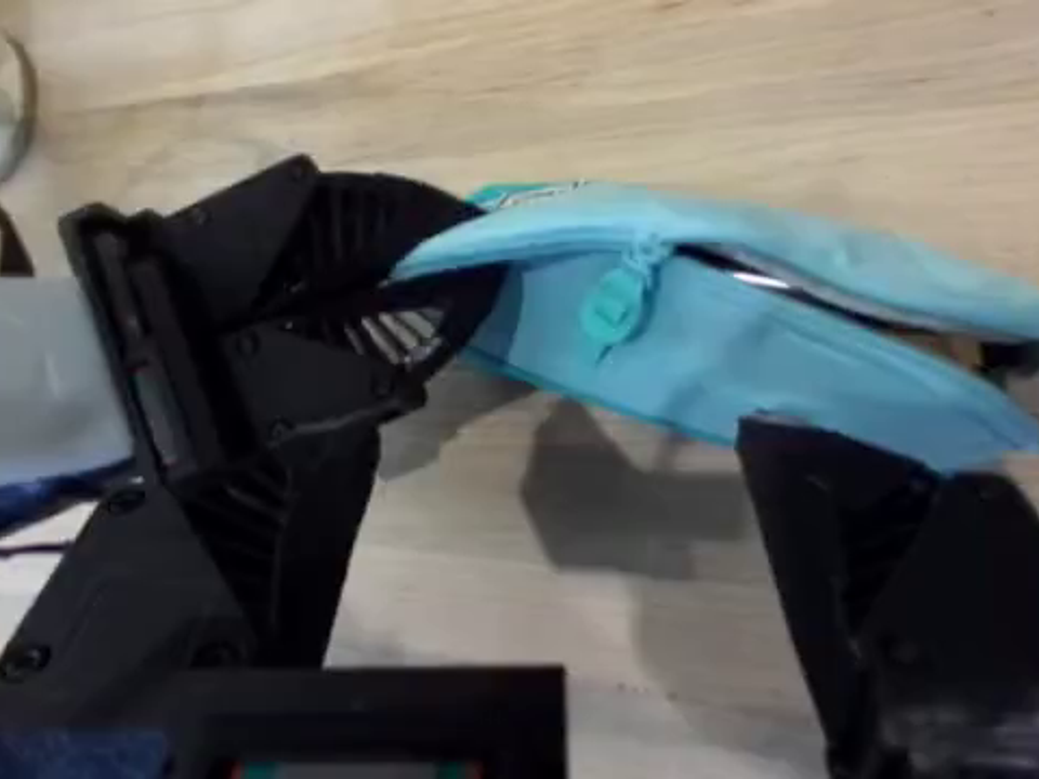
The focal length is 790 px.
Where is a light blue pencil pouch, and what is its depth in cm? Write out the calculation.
Pixel: (700, 312)
Edge pixels: (400, 264), (1026, 375)
Size in the image = √((1026 − 400)² + (375 − 264)²) = 636 px
True size ≈ 20.4 cm
Distance = focal length × true size / size in the image = 790 × 20.4 / 636 = 25.3 cm
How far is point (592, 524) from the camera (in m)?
0.34
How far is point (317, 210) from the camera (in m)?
0.26
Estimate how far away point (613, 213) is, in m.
0.23
